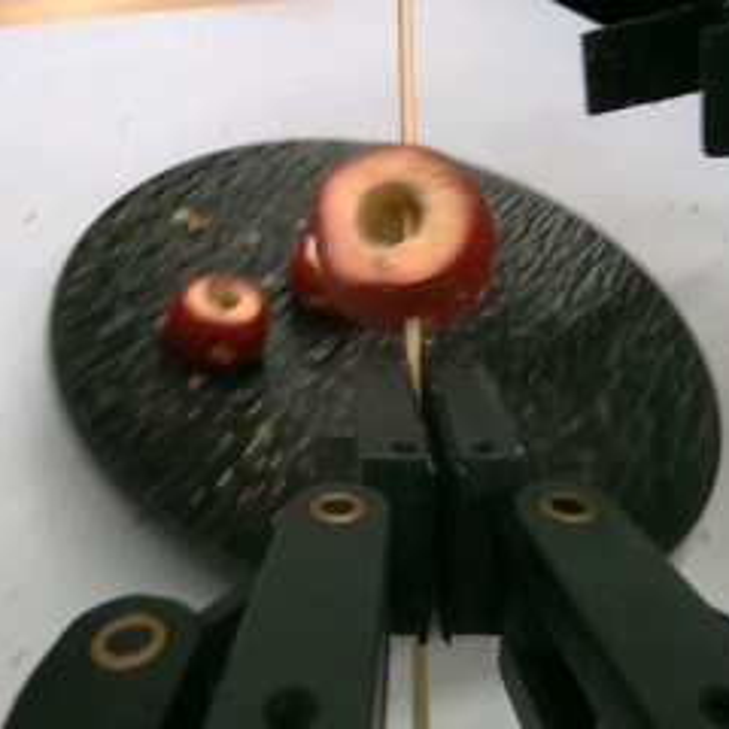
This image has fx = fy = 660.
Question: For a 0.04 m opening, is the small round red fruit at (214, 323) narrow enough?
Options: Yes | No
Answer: Yes

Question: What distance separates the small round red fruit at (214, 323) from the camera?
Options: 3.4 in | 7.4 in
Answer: 7.4 in

